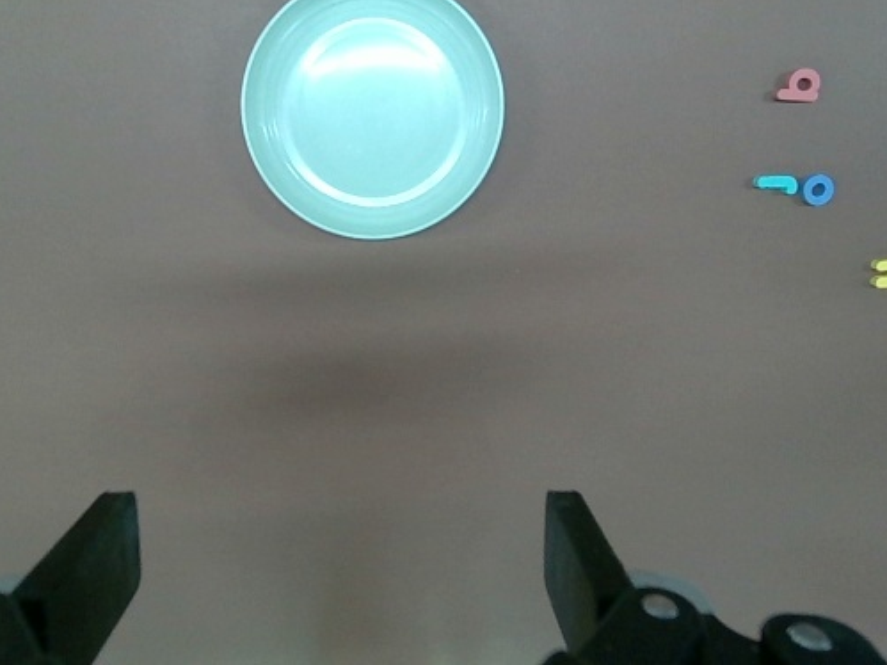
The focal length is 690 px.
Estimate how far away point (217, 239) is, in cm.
55.8
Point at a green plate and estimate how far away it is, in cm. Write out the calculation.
Location: (372, 105)
Edge pixels: (279, 12), (465, 198)
Size in the image = sqrt((465 - 279)^2 + (198 - 12)^2) = 263 px
Real size: about 19.6 cm
Depth = focal length * real size / size in the image = 690 * 19.6 / 263 = 51.4 cm
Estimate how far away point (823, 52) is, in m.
0.537
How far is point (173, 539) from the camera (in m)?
0.607
